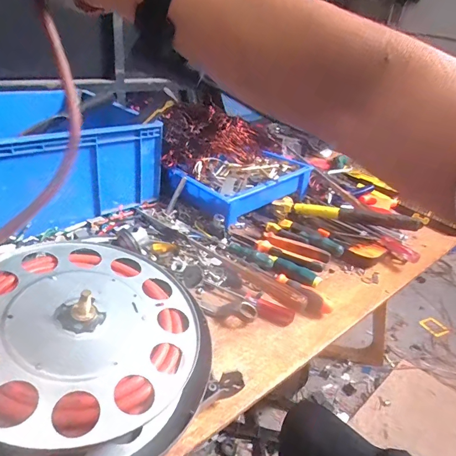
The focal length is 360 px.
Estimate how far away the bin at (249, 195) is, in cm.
87.9
